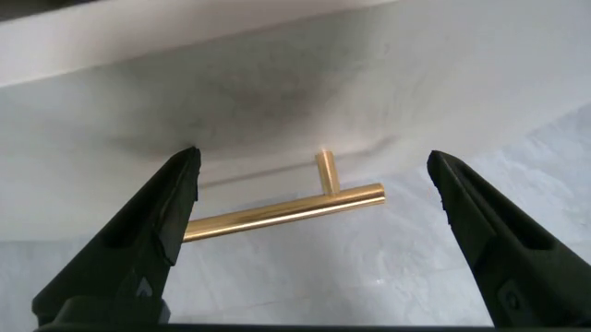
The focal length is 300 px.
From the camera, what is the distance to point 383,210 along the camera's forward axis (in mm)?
613

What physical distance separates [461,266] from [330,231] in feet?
0.848

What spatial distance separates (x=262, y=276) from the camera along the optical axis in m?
0.591

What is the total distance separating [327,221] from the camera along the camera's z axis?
0.616 meters

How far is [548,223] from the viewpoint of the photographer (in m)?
0.591

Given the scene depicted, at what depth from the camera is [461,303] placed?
55.9cm

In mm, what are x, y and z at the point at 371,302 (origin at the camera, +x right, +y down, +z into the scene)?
(147, 260, 571)

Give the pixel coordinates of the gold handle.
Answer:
[286,214]

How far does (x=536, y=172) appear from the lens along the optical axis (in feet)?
2.020

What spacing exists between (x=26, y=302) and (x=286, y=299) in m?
0.541

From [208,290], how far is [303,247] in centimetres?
20.4

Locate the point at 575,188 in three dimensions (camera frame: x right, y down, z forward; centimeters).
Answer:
(56.7, 4.7, 60.2)

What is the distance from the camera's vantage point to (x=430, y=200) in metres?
0.612

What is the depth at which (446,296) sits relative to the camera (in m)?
0.562

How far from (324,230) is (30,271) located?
636mm
